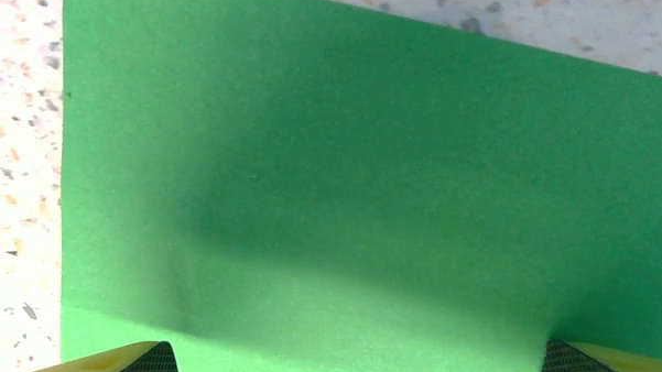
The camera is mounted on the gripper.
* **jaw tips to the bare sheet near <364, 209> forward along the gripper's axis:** 1.1 centimeters
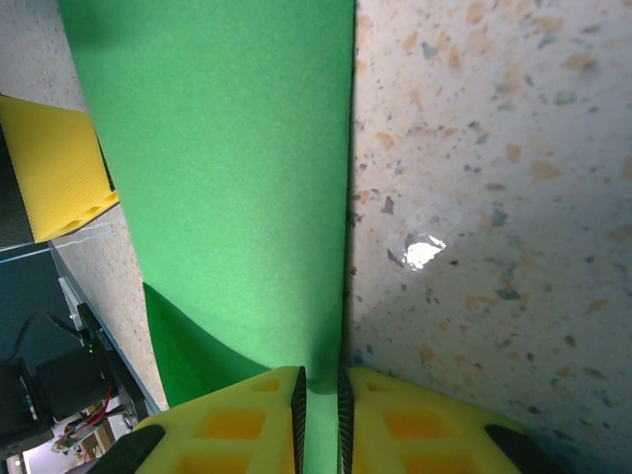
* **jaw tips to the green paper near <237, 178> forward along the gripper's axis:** 1.8 centimeters
